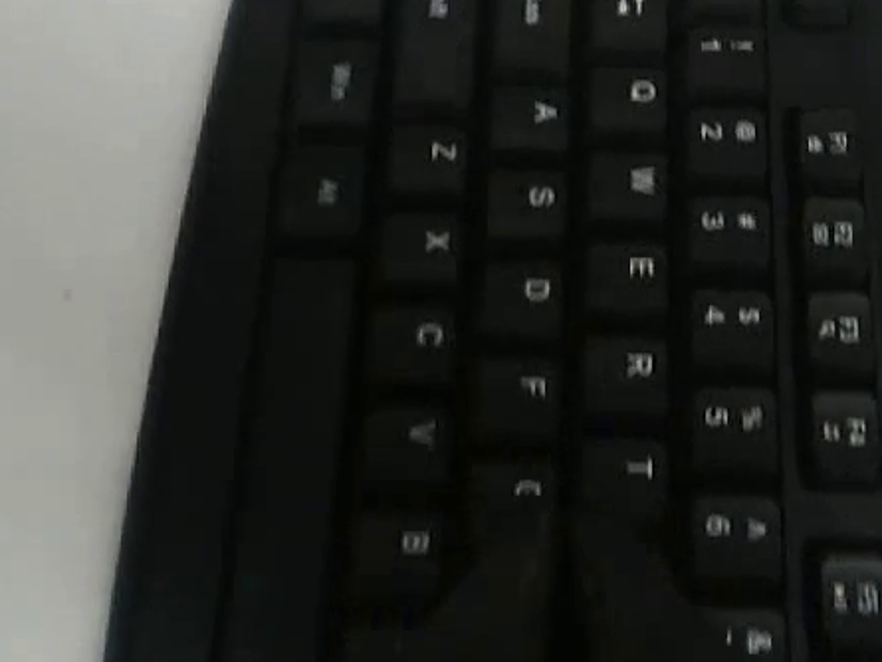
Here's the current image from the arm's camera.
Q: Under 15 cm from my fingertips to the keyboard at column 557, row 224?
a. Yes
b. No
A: a
